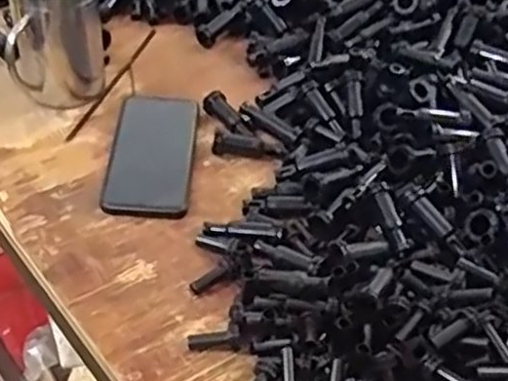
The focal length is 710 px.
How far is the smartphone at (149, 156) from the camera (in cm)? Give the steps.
Opposite edges: (156, 97), (142, 216)
Physical size across the view ≈ 11.1 cm
Size in the image = √((156 − 142)² + (216 − 97)²) = 120 px
Depth = focal length × physical size / size in the image = 710 × 11.1 / 120 = 65.7 cm
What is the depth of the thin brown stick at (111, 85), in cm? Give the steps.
Opposite edges: (155, 31), (66, 142)
Physical size across the view ≈ 14.8 cm
Size in the image = √((155 − 66)² + (142 − 31)²) = 142 px
Depth = focal length × physical size / size in the image = 710 × 14.8 / 142 = 74.0 cm
